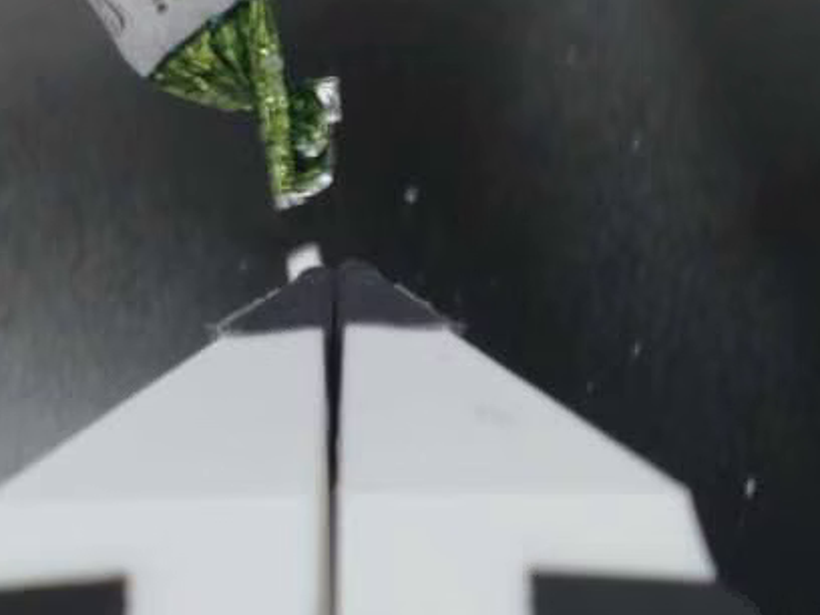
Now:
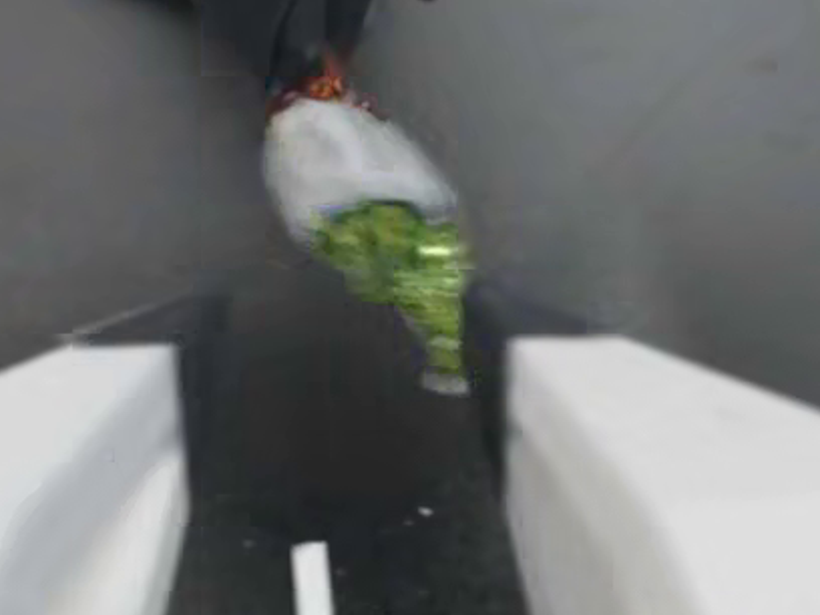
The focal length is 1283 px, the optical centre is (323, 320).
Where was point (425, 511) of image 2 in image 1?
[409, 195]
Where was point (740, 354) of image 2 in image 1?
out of view
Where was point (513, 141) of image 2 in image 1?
out of view
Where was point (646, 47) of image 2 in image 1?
out of view
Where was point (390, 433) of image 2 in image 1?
[362, 120]
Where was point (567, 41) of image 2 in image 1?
out of view
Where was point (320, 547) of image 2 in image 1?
[312, 254]
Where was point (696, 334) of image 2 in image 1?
out of view
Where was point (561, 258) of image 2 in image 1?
out of view
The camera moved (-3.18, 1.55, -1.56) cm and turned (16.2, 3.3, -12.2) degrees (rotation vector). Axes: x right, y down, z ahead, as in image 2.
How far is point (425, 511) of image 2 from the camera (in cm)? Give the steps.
In image 1: (409, 195)
Lens distortion: small
With the camera's turn undone = (409, 195) rotated by (-16.2, -3.3, 12.2) degrees = (321, 572)
Parallax in x = 321 - 425 = -104 px
Pixels from centre = 321 - 323 = -2 px
Depth = (focal length · move right - pixels from centre · move ahead) / parallax = (1283 · (-3.18) - (-2) · (-1.56)) / (-104) = (-4079.94 - 3.12) / (-104) = -4083.06 / (-104) = 39.3 cm
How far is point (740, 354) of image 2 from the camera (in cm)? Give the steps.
In image 1: out of view, so can't triangulate
Depth by eye ≈ 42.6 cm
